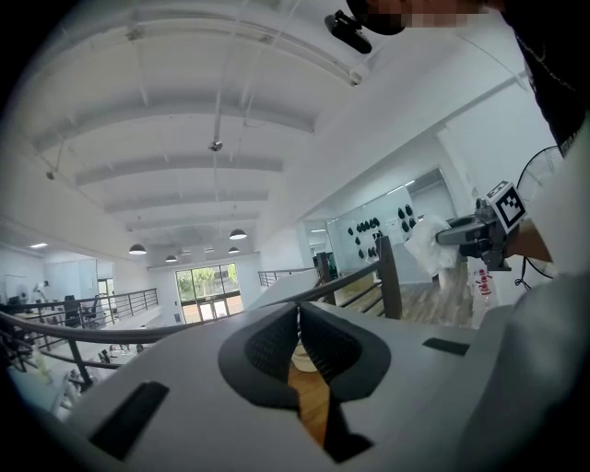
the point at (182, 151) depth from viewpoint	2.07 metres
distance camera to the point at (316, 217)	4.16 metres
the point at (248, 272) or the point at (333, 107) in front	the point at (333, 107)
the point at (392, 193) range from camera	2.91 metres
closest to lens, the point at (196, 186) or the point at (202, 166)	the point at (202, 166)
line length the point at (196, 186) to the point at (392, 193)	5.08 metres
